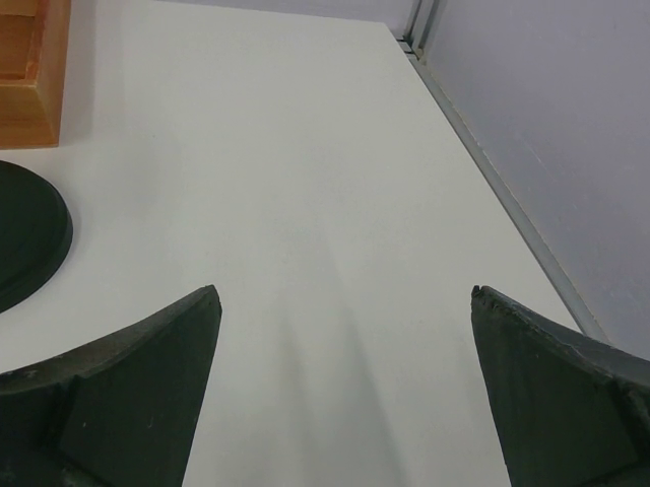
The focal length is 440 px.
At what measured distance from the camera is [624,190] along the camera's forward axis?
1.052 ft

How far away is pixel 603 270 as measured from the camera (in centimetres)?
34.3

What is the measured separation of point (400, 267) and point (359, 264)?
0.029m

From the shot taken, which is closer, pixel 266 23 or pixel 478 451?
pixel 478 451

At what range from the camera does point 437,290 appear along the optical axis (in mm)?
288

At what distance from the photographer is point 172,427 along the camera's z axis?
0.111m

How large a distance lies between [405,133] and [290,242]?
175mm

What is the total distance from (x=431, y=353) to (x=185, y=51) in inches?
13.90

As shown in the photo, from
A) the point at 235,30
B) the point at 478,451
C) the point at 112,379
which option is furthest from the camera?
the point at 235,30

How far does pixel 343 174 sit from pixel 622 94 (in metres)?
0.219

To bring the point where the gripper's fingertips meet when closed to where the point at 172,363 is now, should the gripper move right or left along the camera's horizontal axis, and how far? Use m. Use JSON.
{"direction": "left", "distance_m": 0.045}

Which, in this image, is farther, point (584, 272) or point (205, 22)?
point (205, 22)

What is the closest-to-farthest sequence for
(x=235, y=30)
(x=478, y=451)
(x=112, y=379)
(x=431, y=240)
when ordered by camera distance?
(x=112, y=379) < (x=478, y=451) < (x=431, y=240) < (x=235, y=30)

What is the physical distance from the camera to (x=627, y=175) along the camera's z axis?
0.318m

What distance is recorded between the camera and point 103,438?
8.1cm

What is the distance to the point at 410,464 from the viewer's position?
215 millimetres

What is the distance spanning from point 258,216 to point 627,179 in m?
0.276

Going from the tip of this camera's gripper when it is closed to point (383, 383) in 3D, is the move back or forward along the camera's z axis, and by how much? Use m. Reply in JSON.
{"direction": "forward", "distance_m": 0.091}

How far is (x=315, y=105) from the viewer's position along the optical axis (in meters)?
0.402

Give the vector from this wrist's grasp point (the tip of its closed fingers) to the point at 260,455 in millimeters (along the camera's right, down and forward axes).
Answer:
(-37, 82, 58)

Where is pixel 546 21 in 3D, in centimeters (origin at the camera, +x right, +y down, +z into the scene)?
(19.8, -19.7, 37.8)

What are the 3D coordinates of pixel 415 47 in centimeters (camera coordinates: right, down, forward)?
(11.9, -25.5, 56.4)

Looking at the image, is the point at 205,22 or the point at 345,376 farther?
the point at 205,22

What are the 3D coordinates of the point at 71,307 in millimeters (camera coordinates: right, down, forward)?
(-134, 34, 239)

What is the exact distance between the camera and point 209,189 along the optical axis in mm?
311

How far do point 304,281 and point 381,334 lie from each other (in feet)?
0.188

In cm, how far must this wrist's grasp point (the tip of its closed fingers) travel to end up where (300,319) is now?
11.3
